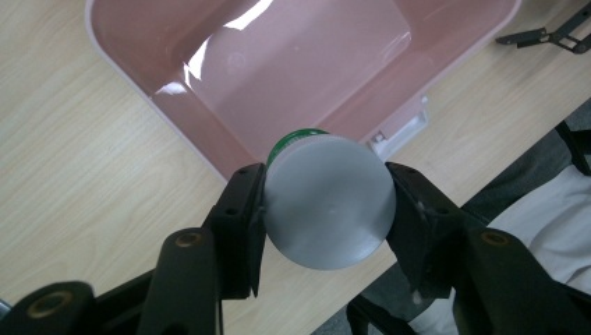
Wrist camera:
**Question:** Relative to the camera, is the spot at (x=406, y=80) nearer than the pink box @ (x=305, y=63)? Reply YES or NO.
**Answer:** YES

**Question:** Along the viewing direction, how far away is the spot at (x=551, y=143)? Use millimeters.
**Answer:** 434

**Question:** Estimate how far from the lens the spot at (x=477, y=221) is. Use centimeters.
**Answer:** 44.1

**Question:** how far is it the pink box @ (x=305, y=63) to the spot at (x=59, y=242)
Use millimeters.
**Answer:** 302

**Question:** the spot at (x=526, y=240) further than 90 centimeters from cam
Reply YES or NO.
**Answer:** NO

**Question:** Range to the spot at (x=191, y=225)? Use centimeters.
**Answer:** 31.3

